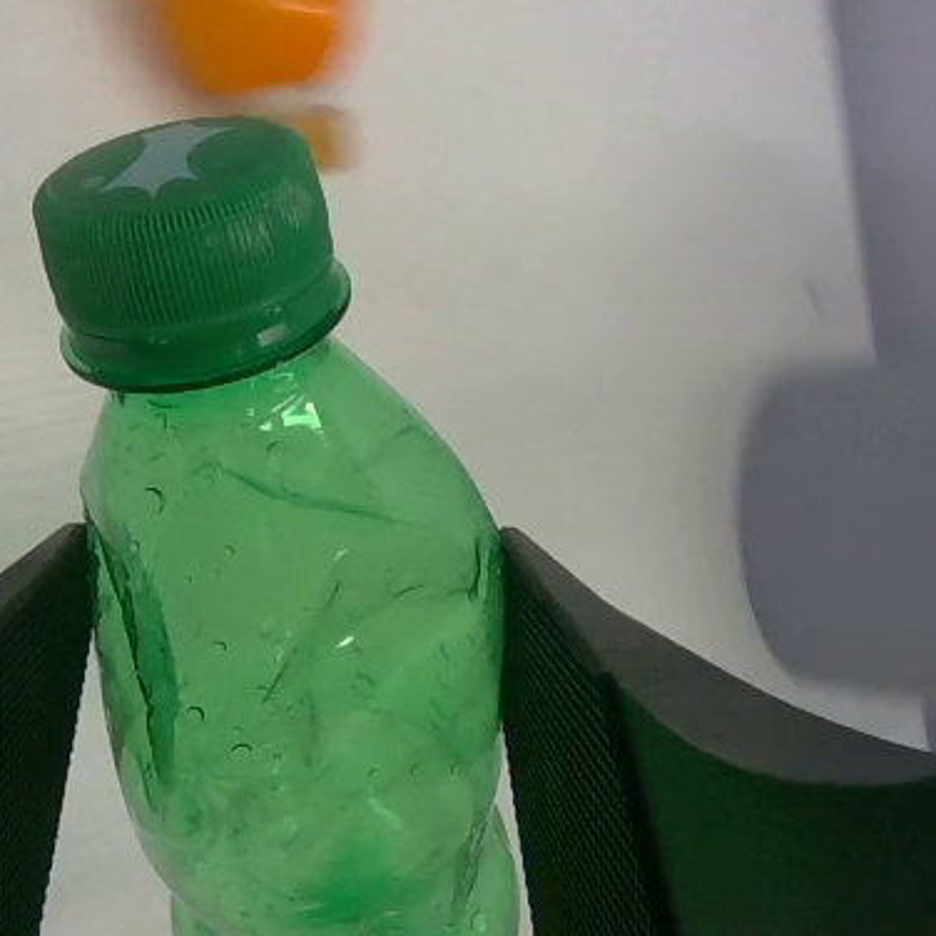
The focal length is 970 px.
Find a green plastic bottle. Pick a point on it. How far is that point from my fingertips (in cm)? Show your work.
Where the fingertips would meet: pixel (285, 591), depth: about 14.8 cm
Green plastic bottle: pixel (277, 650), depth: about 12.0 cm
Ahead = object depth - fingertip depth = 12.0 - 14.8 = -2.8 cm
Right of the fingertips: about 0.1 cm
Down from the fingertips: about 0.3 cm
Total distance = sqrt(ahead^2 + right^2 + down^2) = sqrt((-2.8)^2 + 0.1^2 + 0.3^2) = 2.8 cm
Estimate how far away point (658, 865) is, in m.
0.071
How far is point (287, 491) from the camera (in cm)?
11.6
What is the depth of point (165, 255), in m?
0.104
